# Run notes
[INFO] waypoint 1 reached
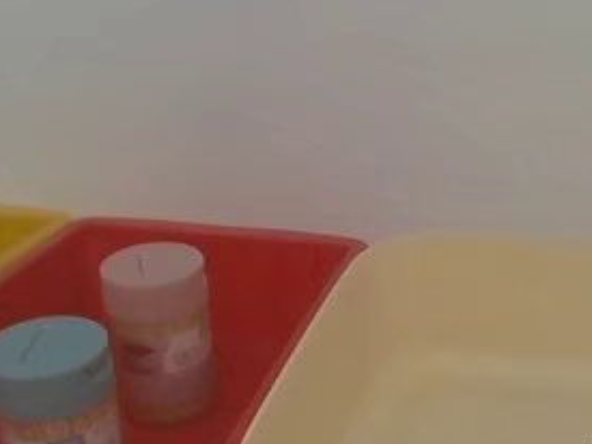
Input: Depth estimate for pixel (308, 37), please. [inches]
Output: Somewhere near 19.9 in.
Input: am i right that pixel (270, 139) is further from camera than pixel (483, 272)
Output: yes
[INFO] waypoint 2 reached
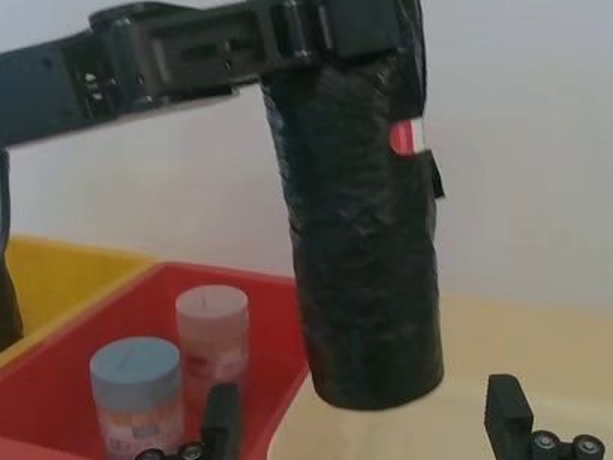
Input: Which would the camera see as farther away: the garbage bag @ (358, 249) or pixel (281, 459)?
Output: That would be pixel (281, 459).
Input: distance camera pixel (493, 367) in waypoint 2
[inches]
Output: The camera is 17.3 in from pixel (493, 367) in waypoint 2.
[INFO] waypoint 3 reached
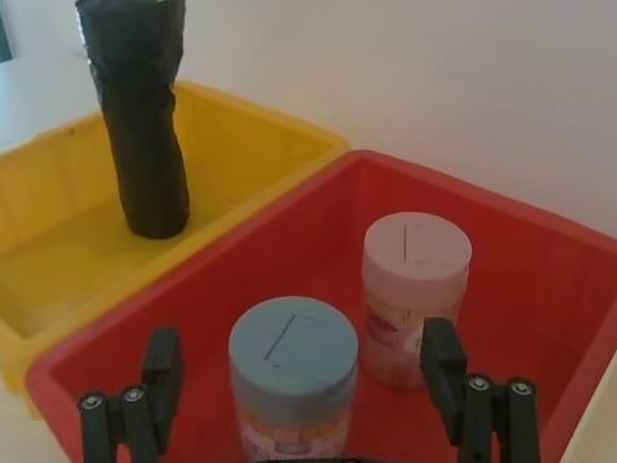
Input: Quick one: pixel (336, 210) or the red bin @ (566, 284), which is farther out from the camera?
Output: Pixel (336, 210) is deeper.
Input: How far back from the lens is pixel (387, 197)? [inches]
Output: Looks like 14.2 in.
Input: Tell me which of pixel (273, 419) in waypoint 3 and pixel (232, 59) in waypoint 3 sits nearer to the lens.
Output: Looks like pixel (273, 419) in waypoint 3.
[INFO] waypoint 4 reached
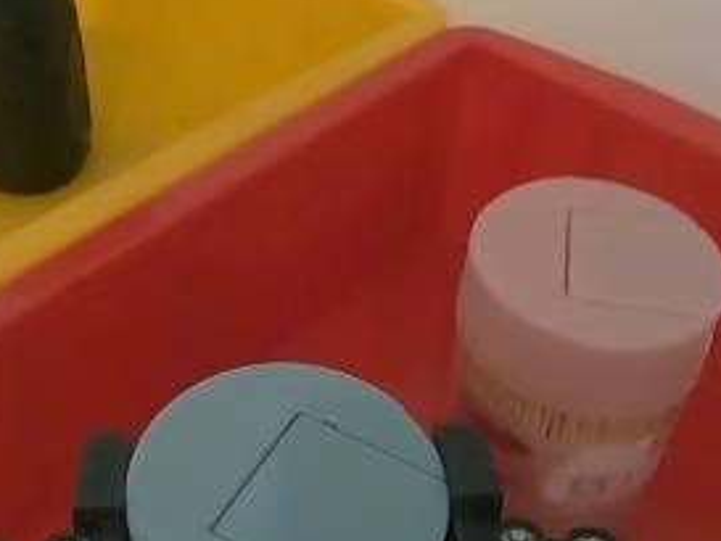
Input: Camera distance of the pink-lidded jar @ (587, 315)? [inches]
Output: Approximately 7.6 in.
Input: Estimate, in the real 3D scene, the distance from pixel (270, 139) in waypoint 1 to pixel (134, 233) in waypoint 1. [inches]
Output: approx 4.1 in
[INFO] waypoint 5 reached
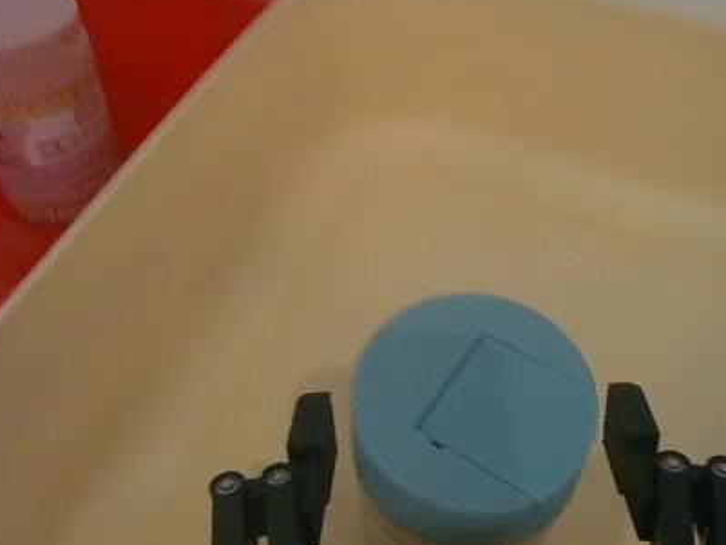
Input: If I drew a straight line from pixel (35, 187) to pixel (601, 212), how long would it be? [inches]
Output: Roughly 8.7 in in a straight line.
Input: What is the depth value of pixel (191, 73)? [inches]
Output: That's 12.9 in.
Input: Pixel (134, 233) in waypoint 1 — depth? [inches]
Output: The camera is 19.5 in from pixel (134, 233) in waypoint 1.
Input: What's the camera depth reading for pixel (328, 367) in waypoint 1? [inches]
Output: Around 14.8 in.
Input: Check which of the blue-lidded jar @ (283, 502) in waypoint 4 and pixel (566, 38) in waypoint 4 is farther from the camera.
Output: That's pixel (566, 38) in waypoint 4.
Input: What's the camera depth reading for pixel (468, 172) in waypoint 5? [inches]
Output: It's 11.7 in away.
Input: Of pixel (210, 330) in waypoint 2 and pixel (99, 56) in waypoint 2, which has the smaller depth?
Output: Pixel (99, 56) in waypoint 2 is closer.
